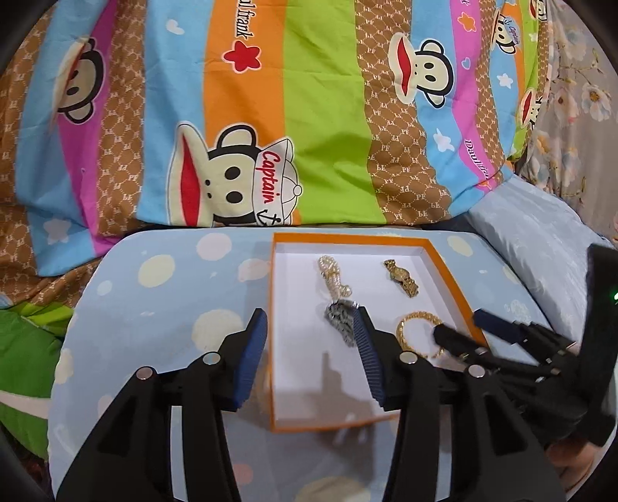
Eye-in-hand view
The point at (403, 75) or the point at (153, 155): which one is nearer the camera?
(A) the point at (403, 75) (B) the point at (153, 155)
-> (B) the point at (153, 155)
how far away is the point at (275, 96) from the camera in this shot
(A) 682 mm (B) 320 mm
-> (B) 320 mm
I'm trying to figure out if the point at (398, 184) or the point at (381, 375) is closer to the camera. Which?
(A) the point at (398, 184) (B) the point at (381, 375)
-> (B) the point at (381, 375)
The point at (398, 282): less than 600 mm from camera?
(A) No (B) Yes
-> (B) Yes
